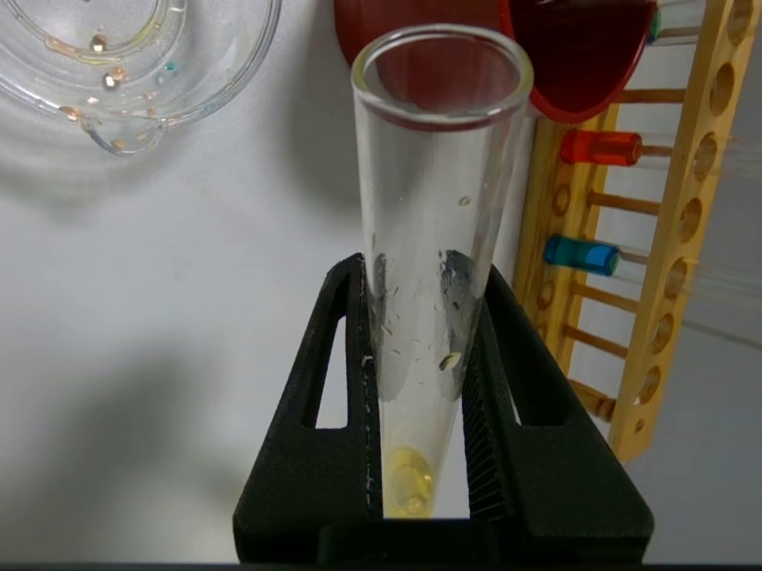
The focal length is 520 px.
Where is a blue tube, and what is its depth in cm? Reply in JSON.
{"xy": [585, 255], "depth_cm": 28.9}
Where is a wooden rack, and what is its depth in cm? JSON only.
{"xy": [684, 222], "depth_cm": 25.7}
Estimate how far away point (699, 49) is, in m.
0.220
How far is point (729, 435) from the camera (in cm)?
43.1
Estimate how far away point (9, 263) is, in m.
0.160
